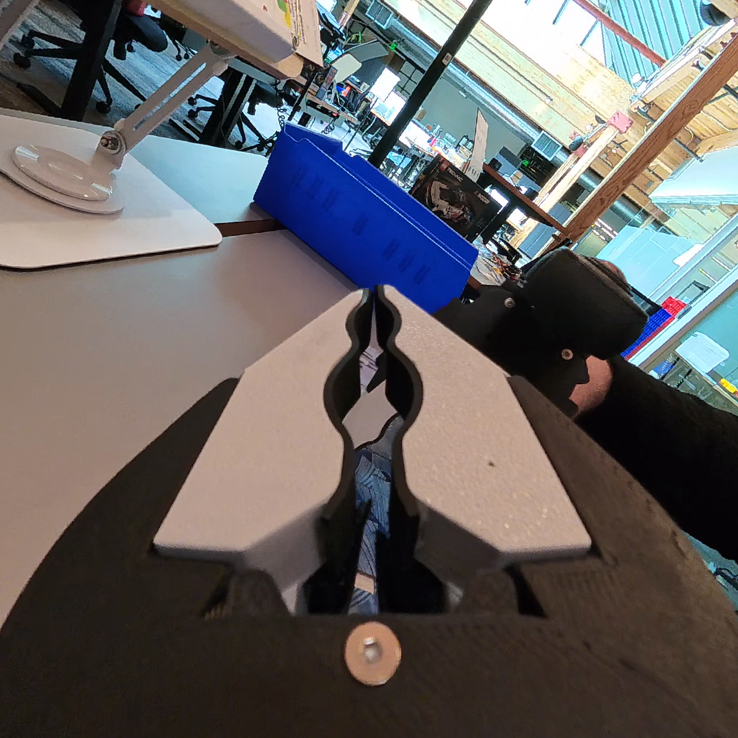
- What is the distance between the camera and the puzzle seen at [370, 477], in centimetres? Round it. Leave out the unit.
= 30
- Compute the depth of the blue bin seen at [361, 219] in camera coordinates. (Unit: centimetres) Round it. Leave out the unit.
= 52
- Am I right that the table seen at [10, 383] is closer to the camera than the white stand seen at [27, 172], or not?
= Yes.
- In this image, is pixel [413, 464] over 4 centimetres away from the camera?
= Yes.
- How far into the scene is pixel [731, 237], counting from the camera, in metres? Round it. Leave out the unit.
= 4.31
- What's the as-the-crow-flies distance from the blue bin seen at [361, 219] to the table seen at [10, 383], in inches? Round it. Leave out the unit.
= 16
